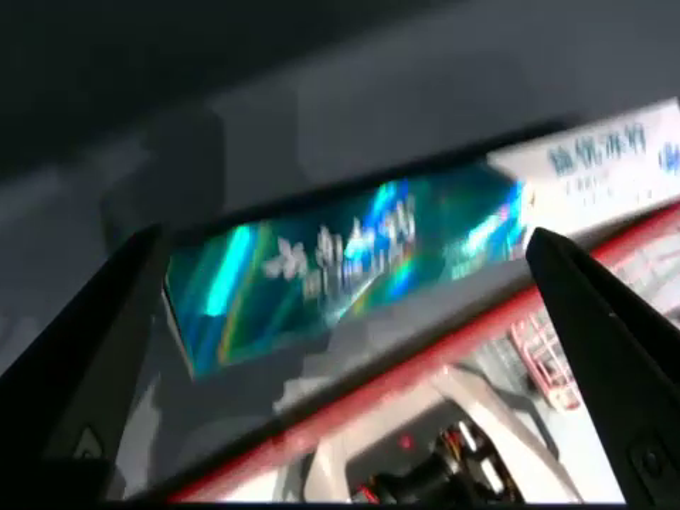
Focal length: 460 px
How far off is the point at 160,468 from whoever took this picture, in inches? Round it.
Around 7 inches
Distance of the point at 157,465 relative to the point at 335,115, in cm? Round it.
Around 17 centimetres
